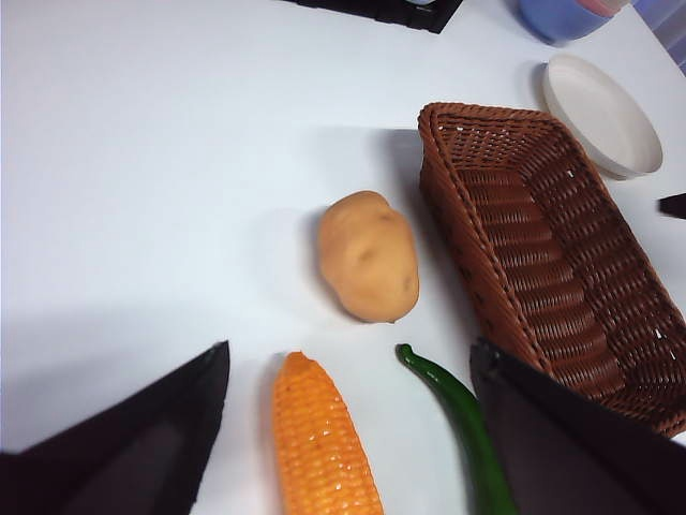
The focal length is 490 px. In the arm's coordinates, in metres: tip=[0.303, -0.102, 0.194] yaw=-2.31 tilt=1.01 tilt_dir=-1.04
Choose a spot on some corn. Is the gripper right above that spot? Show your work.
Corn: at (322, 440)
Where the gripper would land: (216, 471)
Gap right in the picture ~ 0.042 m
Gap up in the picture ~ 0.010 m
Picture right, in the arm's axes = (cos(yaw), sin(yaw)) = (cos(-2.31), sin(-2.31)) = (-0.674, -0.739)
Picture up, in the arm's axes = (-sin(yaw), cos(yaw)) = (0.739, -0.674)
Move = gap right * picture right + gap up * picture up = 0.042 * (-0.674, -0.739) + 0.010 * (0.739, -0.674) = (-0.021, -0.038) m
New position = tip + move = (0.303, -0.102) + (-0.021, -0.038) = (0.282, -0.140) m
Distance to move = sqrt((-0.021)**2 + (-0.038)**2) = 0.043 m
Lined up (within 0.02 m)? 0.043 >= 0.02, so no
